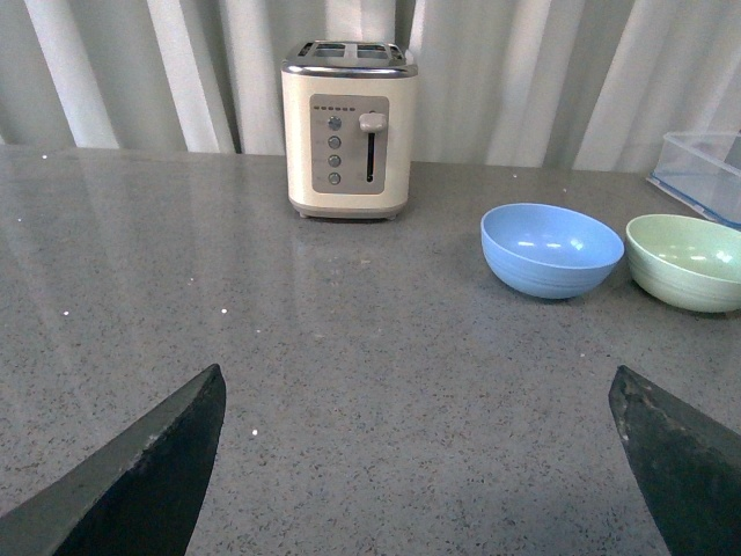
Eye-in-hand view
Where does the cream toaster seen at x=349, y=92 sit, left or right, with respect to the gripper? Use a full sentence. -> From the hand's current position, the cream toaster seen at x=349, y=92 is to the left.
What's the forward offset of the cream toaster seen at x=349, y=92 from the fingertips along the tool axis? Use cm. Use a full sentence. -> The along-axis distance from the fingertips to the cream toaster seen at x=349, y=92 works out to 44.3 cm.
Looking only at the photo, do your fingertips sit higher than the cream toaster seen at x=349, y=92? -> No.
